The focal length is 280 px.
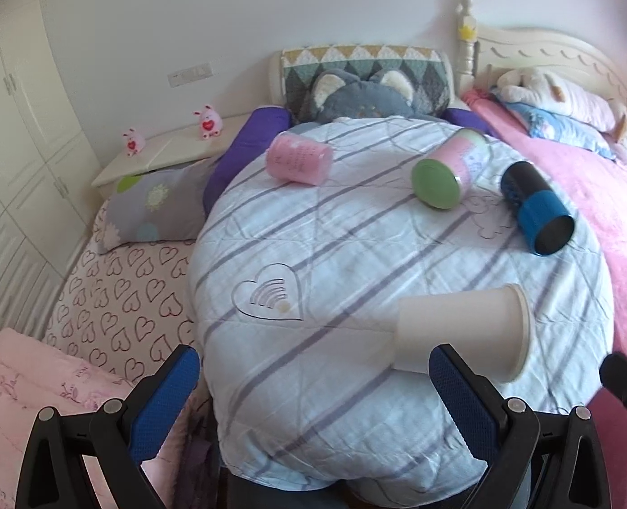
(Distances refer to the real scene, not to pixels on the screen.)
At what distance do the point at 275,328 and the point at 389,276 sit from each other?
111 mm

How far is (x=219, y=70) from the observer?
3.528 ft

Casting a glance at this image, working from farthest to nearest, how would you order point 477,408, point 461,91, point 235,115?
point 235,115
point 461,91
point 477,408

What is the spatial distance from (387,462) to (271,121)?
992 mm

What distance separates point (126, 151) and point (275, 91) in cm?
101.8

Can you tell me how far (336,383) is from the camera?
18.9cm

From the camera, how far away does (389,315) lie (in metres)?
0.222

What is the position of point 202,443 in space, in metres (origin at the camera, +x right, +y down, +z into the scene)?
(-0.247, 0.414, 0.472)

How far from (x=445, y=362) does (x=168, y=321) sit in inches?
32.71

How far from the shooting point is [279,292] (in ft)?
0.812

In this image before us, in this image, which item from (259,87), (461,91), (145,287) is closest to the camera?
(145,287)

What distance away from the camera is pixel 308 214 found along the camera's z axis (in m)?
0.315

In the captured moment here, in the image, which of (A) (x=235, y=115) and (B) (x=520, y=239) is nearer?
(B) (x=520, y=239)

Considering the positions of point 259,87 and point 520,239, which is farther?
point 259,87

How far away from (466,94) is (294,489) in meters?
1.451

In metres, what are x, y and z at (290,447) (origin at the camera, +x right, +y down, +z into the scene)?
(-0.018, 0.153, 0.182)

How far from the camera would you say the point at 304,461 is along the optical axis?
182mm

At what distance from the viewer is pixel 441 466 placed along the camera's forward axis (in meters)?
0.139

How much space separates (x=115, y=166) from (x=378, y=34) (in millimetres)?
1474

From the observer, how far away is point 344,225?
11.71 inches

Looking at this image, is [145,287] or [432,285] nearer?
[432,285]

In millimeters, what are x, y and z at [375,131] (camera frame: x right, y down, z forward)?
(109, -216, 445)

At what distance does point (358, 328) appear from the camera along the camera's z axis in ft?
0.712
